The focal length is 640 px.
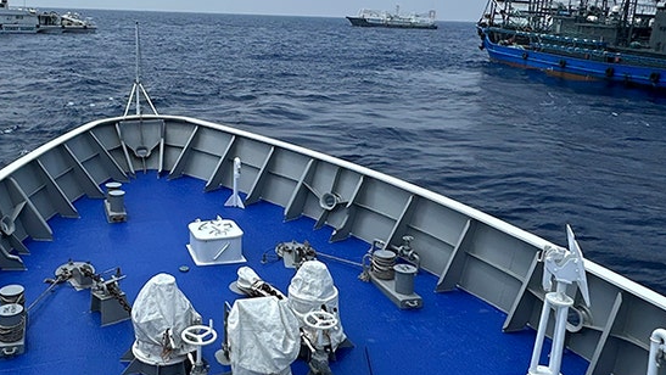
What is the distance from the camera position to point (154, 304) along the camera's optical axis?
7601 millimetres

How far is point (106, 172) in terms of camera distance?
51.1ft

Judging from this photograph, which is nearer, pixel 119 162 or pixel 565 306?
pixel 565 306

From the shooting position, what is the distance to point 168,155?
16.7 m

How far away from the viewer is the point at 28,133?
34112 mm

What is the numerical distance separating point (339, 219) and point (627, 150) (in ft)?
109

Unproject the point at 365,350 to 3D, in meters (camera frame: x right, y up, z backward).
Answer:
(0.36, -2.15, -8.94)

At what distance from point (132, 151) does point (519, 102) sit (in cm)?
4729

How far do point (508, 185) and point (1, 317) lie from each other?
25.7 m

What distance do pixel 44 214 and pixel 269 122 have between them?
29571mm

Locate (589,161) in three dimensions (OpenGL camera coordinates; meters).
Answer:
(13.08, 1.48, -37.39)

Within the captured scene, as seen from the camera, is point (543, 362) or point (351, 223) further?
point (351, 223)

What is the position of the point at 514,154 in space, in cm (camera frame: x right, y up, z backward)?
(943, 190, -3757)

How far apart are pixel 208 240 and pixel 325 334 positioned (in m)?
3.43

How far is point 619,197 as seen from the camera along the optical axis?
30.6 metres

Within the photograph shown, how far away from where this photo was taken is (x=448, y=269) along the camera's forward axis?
10833mm

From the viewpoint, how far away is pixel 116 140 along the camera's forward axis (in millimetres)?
16582

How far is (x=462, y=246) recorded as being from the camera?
10950 mm

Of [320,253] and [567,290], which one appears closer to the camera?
[567,290]

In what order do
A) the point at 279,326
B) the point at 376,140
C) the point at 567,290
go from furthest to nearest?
1. the point at 376,140
2. the point at 567,290
3. the point at 279,326

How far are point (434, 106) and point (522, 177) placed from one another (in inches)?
908

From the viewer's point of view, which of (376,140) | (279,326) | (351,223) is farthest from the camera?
(376,140)

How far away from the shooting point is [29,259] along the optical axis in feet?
35.2
